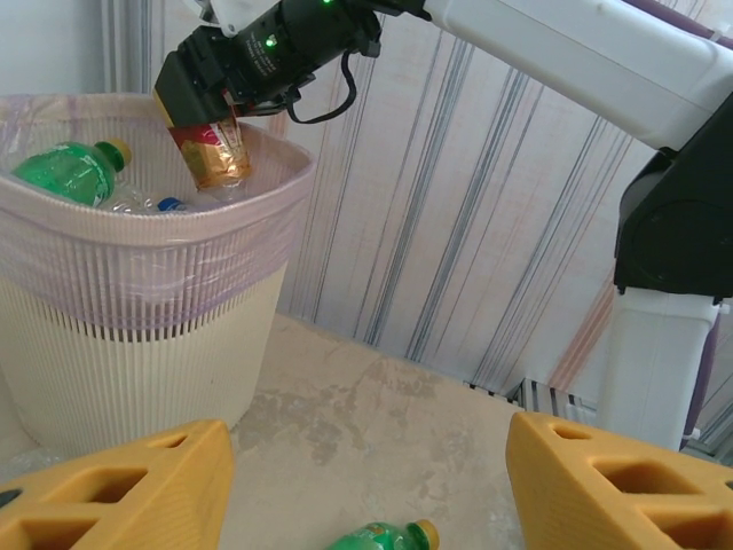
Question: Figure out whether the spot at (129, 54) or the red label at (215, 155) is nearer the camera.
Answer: red label at (215, 155)

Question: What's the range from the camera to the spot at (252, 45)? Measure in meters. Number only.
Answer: 0.348

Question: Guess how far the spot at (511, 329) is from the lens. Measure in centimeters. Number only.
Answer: 67.9

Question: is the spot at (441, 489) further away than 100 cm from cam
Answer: No.

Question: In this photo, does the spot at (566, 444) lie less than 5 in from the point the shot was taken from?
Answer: Yes.

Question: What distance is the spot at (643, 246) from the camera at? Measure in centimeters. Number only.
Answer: 26.3

